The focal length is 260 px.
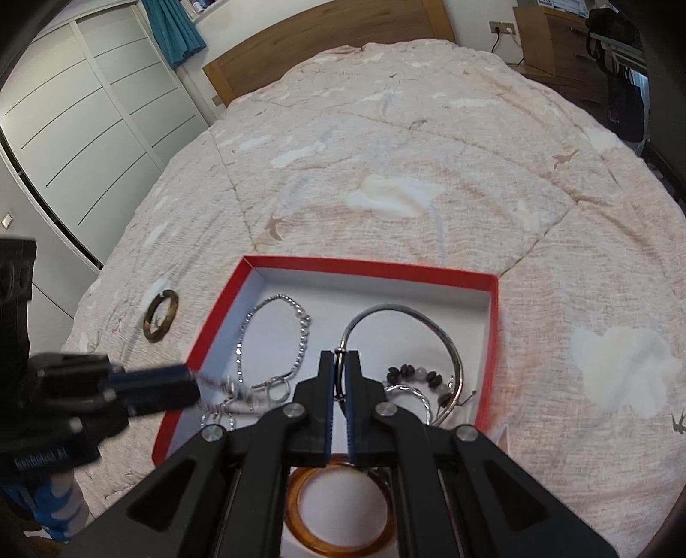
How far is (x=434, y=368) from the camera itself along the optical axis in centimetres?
15.1

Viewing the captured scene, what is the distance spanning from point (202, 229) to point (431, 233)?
35.3cm

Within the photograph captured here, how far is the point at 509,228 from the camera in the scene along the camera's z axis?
180 mm

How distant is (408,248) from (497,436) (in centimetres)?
15.5

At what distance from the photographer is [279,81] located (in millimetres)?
1023

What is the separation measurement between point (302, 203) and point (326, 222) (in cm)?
5.8

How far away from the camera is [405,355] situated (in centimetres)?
16.4

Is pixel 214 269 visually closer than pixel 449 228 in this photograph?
No

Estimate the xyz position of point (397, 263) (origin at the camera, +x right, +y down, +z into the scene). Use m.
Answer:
(0.036, -0.016, 0.163)

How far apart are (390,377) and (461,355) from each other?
0.155ft

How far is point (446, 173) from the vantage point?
245 millimetres

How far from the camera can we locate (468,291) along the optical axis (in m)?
0.152

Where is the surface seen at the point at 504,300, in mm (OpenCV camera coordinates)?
(112, 7, 155)

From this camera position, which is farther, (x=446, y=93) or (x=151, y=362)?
(x=446, y=93)

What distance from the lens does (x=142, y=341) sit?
0.286 m

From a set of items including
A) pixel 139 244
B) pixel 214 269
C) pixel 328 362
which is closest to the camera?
pixel 328 362

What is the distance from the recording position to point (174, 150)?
130.2 cm

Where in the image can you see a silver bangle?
(432, 332)
